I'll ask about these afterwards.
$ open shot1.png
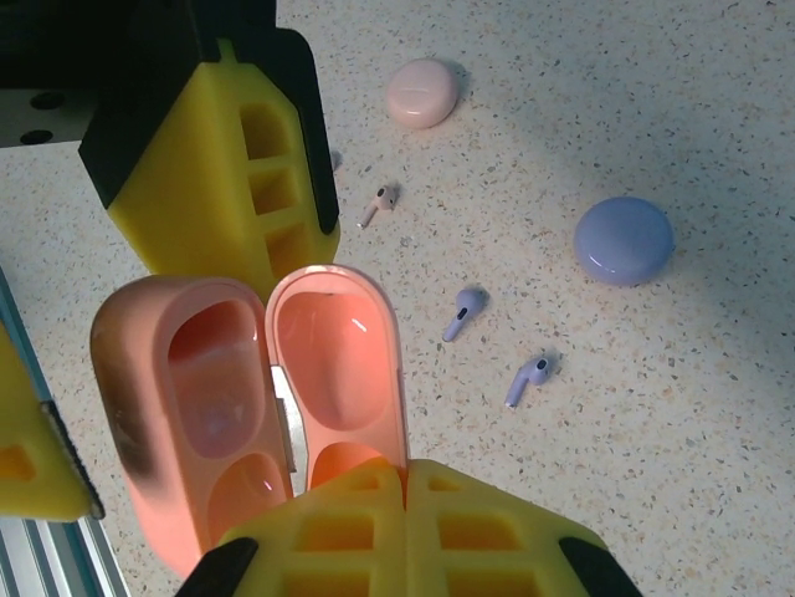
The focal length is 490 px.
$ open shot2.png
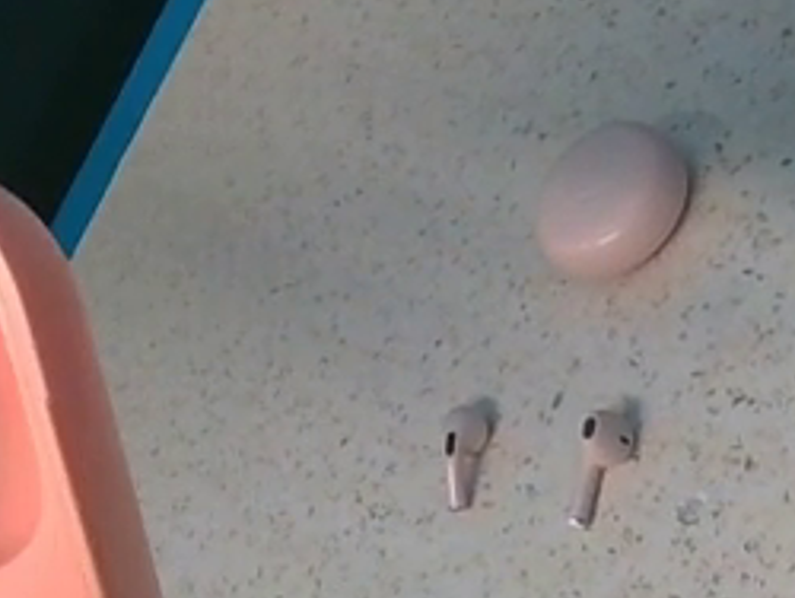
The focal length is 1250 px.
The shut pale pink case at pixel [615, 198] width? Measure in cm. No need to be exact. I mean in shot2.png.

5 centimetres.

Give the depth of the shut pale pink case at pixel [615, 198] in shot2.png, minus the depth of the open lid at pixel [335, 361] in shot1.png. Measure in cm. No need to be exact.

27 centimetres.

